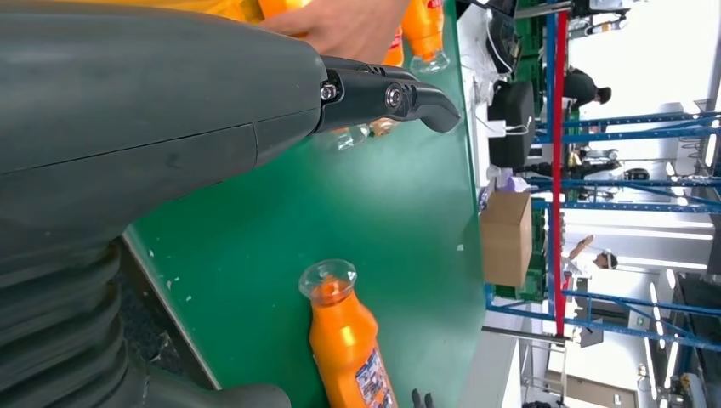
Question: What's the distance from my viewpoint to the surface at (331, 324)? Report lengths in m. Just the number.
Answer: 0.379

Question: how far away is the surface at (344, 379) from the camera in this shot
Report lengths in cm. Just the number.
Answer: 38.6

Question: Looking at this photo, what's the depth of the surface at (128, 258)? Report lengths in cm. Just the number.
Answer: 25.3

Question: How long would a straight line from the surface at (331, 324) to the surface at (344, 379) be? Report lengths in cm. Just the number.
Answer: 6.3

